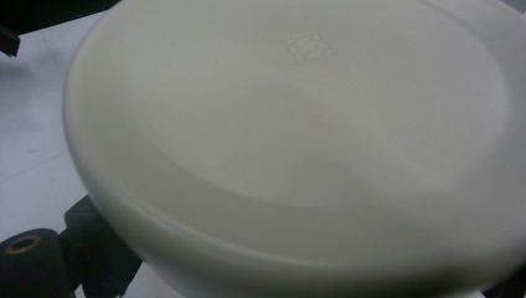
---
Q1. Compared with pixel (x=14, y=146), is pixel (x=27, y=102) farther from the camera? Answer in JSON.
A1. {"answer": true}

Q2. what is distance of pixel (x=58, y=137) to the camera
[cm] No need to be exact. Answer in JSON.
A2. {"answer_cm": 25}

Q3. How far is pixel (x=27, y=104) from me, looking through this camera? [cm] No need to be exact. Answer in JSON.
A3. {"answer_cm": 28}

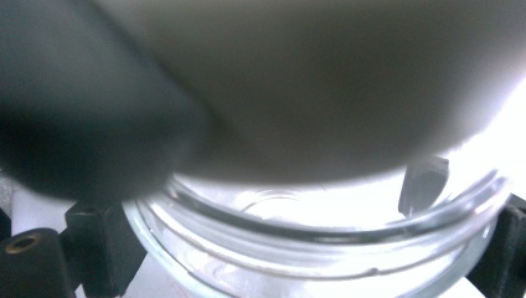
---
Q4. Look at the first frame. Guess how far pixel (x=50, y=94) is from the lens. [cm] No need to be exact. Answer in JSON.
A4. {"answer_cm": 29}

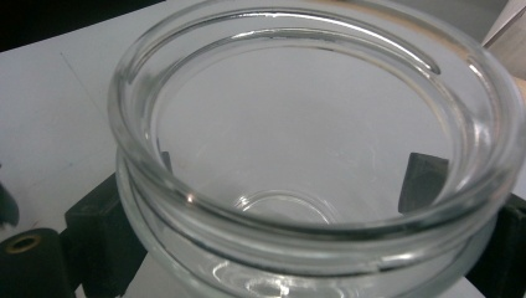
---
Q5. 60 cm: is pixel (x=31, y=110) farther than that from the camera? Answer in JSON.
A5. {"answer": false}

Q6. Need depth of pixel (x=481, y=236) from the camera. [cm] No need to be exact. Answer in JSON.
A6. {"answer_cm": 7}

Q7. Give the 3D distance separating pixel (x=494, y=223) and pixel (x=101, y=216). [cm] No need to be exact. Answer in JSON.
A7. {"answer_cm": 10}

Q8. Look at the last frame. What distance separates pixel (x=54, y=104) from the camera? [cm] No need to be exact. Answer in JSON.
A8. {"answer_cm": 28}

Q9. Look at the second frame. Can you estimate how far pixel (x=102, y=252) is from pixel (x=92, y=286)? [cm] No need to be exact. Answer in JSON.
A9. {"answer_cm": 1}

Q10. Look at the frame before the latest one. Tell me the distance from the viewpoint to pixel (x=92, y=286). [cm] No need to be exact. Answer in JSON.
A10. {"answer_cm": 6}

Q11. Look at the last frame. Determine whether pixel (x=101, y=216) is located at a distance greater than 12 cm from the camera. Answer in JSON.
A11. {"answer": false}

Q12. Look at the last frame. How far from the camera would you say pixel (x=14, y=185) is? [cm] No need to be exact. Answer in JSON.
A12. {"answer_cm": 22}

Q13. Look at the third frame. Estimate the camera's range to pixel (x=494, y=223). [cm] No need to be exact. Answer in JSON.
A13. {"answer_cm": 7}

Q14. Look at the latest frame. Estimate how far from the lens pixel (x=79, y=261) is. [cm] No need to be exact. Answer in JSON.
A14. {"answer_cm": 6}

